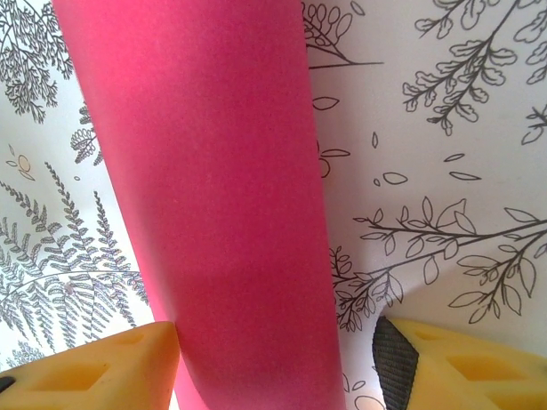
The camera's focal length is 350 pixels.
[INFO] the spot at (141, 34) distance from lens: 0.067 m.
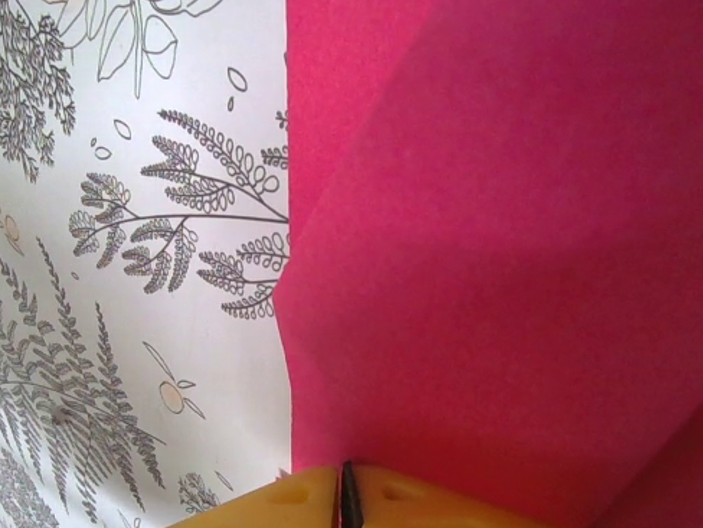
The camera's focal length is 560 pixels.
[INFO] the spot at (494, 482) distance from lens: 0.072 m.
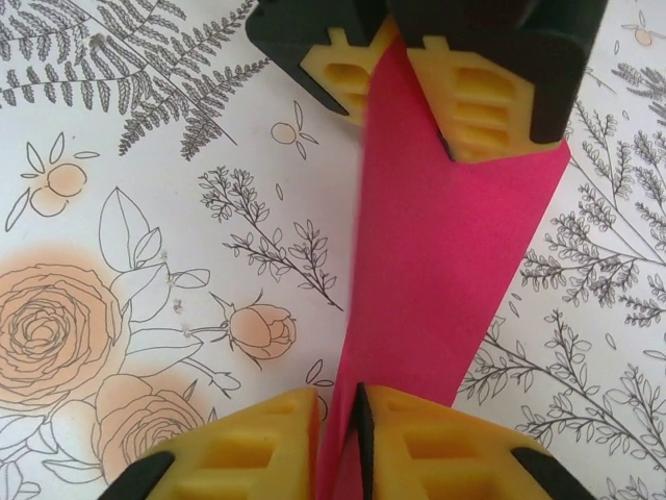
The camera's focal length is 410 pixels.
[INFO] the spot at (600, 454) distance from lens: 0.127 m.
